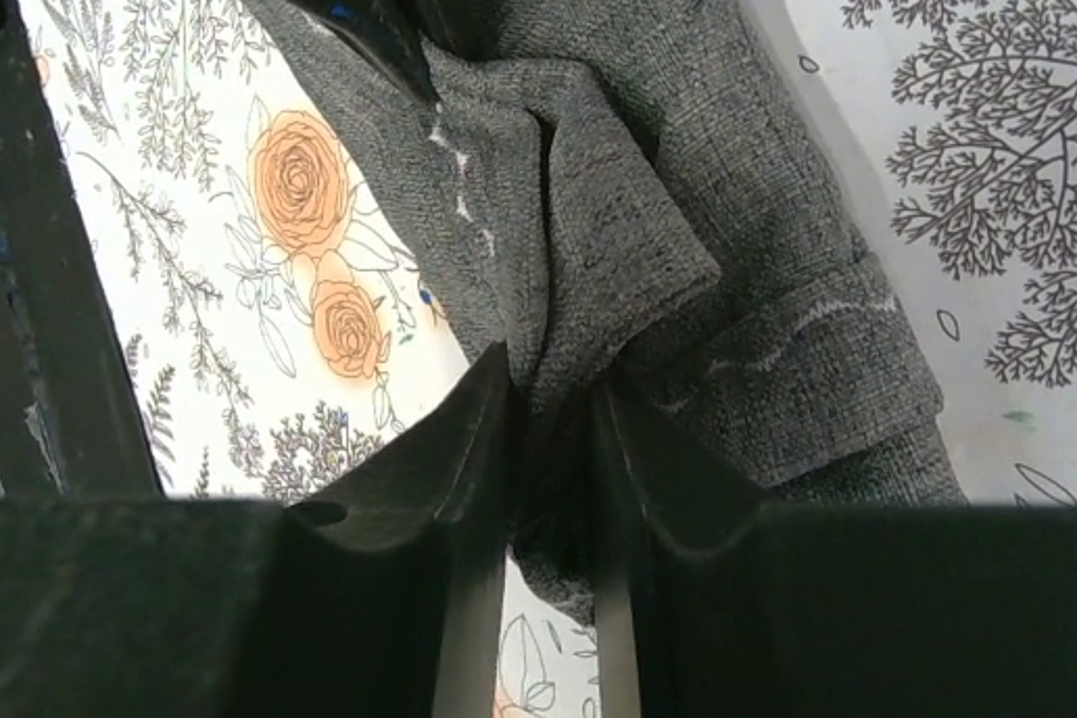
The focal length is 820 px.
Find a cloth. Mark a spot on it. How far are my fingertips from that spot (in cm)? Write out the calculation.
Where the fingertips would meet: at (550, 361), depth ≈ 14.9 cm
Cloth: at (614, 195), depth ≈ 13.2 cm
Forward = object depth - fingertip depth = 13.2 - 14.9 = -1.7 cm
Right of the fingertips ≈ 1.0 cm
Down from the fingertips ≈ -2.9 cm
Total distance = √(forward² + right² + down²) = √((-1.7)² + 1.0² + (-2.9)²) = 3.5 cm
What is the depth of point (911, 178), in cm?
13.7
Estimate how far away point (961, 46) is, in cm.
13.0
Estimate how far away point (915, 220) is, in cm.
13.7
